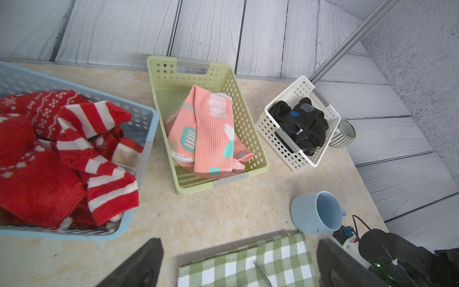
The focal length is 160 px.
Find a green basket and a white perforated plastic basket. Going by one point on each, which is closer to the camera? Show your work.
Green basket: at (172, 82), depth ≈ 41.2 cm
White perforated plastic basket: at (302, 87), depth ≈ 59.6 cm
Depths: 41.2 < 59.6
Closer: green basket
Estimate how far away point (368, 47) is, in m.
0.612
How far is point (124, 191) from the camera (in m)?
0.228
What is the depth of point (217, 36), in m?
0.442
